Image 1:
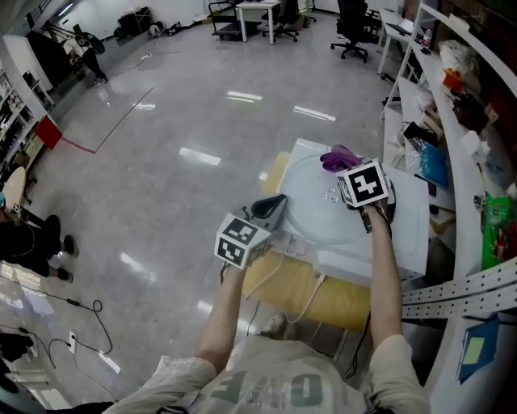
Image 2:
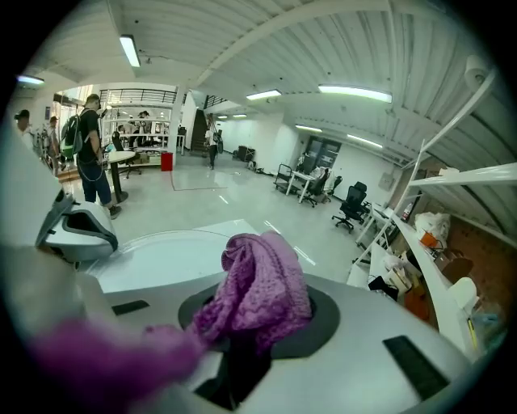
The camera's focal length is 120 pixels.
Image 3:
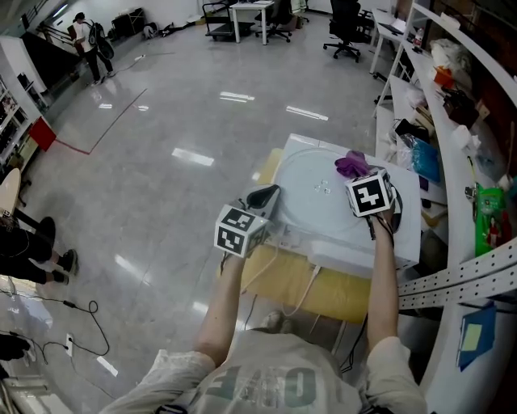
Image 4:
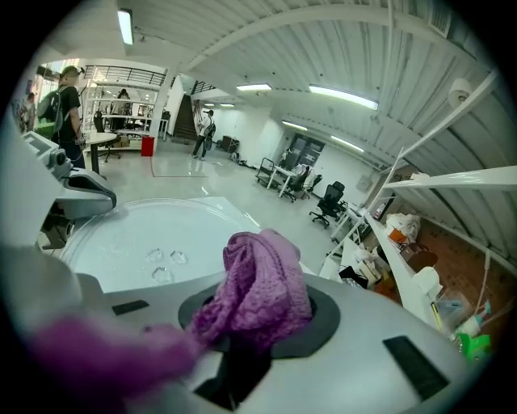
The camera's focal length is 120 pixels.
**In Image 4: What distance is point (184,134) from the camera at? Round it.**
approximately 5.0 metres

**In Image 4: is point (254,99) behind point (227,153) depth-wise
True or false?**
false

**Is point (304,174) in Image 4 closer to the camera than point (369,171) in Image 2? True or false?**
true

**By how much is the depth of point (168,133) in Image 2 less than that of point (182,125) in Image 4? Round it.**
1.7 metres

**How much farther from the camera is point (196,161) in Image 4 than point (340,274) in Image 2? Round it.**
2.2 metres

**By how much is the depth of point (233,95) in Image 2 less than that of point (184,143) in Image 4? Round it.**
0.6 metres

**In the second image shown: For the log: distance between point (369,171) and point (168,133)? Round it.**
approximately 7.8 metres

